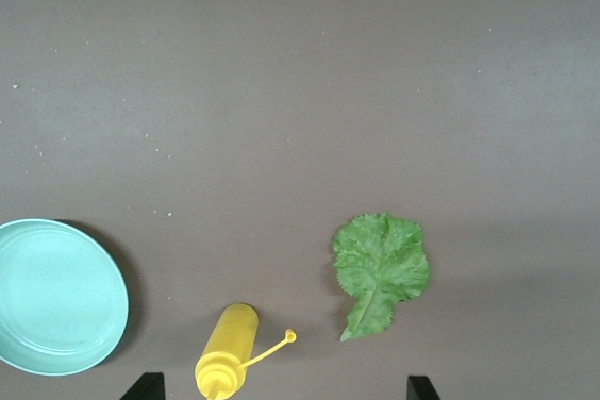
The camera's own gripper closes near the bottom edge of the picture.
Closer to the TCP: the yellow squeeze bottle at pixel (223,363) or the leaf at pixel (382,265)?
the yellow squeeze bottle
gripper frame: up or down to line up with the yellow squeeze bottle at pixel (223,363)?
down
